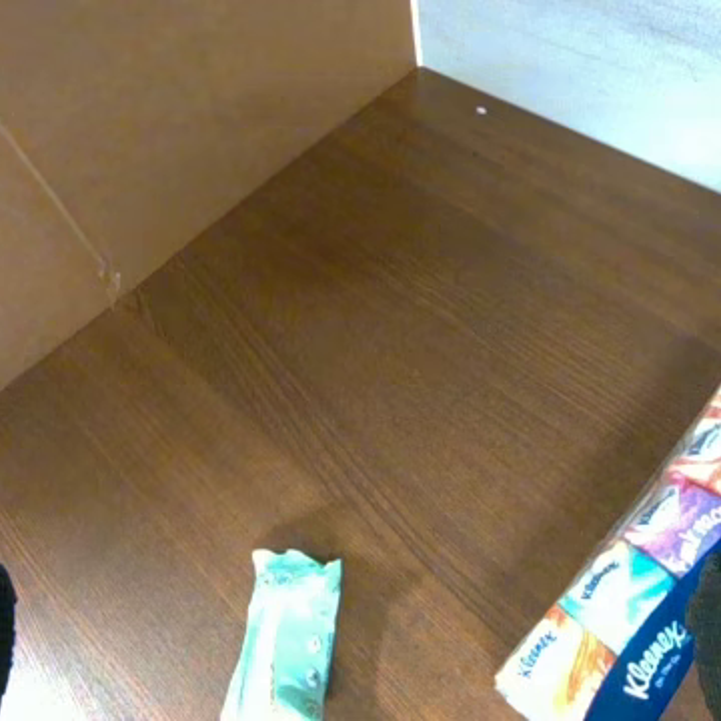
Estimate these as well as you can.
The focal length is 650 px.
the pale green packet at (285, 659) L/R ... left
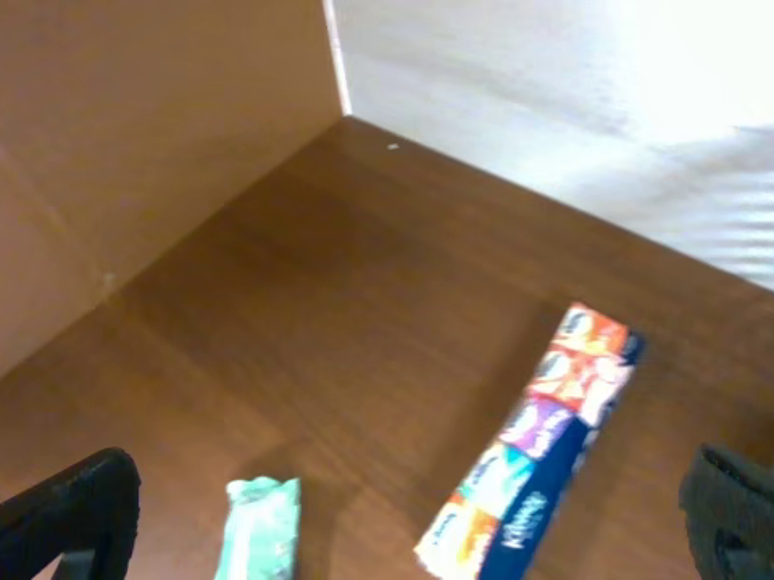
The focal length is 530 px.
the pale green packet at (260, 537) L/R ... left
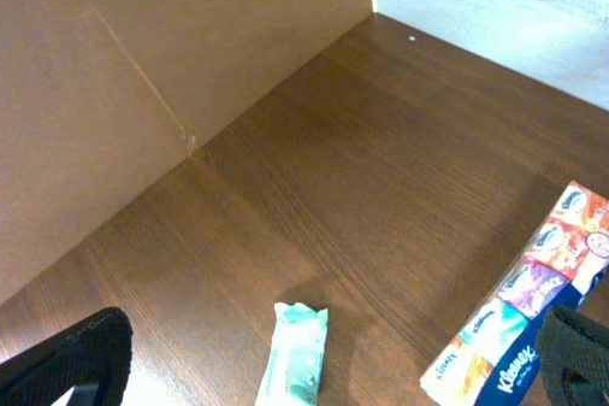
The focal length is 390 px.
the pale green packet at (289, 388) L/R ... left
